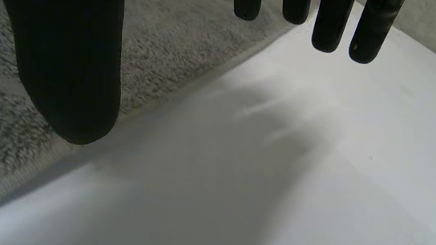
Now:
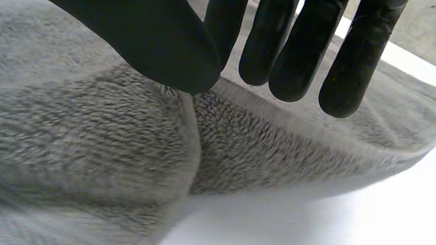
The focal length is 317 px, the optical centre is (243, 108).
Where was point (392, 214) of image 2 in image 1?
[262, 60]
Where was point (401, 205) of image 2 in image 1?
[270, 55]
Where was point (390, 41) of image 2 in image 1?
out of view
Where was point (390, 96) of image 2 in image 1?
out of view
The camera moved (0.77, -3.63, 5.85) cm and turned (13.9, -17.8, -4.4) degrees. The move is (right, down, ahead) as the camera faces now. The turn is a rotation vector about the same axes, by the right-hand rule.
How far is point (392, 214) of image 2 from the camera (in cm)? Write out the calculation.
Match in image 1: (262, 60)
Lens distortion: small
Without the rotation = (262, 60) rotated by (-13.9, 17.8, 4.4) degrees = (367, 143)
Parallax in y = 143 - 214 = -71 px
Pixels from centre = 143 - 108 = 35 px
Depth = (focal length · move down - pixels from centre · move ahead) / parallax = (317 · (-3.63) - 35 · 5.85) / (-71) = (-1150.71 - 204.75) / (-71) = -1355.46 / (-71) = 19.1 cm
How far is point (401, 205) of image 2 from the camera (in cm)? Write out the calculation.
Match in image 1: (270, 55)
Lens distortion: small
Without the rotation = (270, 55) rotated by (-13.9, 17.8, 4.4) degrees = (376, 138)
Parallax in y = 138 - 205 = -67 px
Pixels from centre = 138 - 108 = 30 px
Depth = (focal length · move down - pixels from centre · move ahead) / parallax = (317 · (-3.63) - 30 · 5.85) / (-67) = (-1150.71 - 175.5) / (-67) = -1326.21 / (-67) = 19.8 cm
